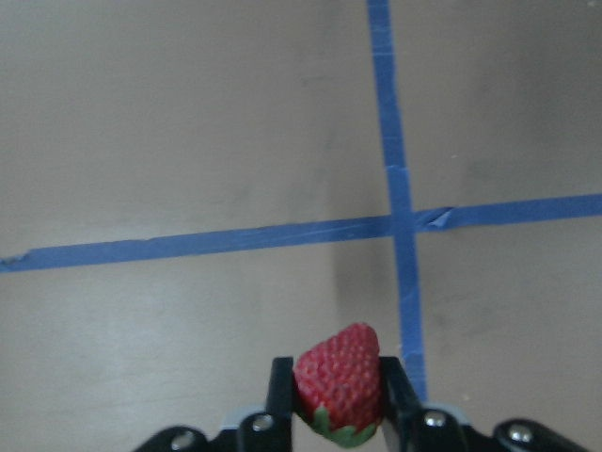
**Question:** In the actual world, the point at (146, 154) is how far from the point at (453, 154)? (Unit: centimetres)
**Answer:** ~14.0 cm.

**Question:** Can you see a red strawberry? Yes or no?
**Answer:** Yes.

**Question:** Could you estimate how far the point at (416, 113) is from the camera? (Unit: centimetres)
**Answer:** ~19.7 cm.

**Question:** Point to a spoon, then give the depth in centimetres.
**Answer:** Not in the image.

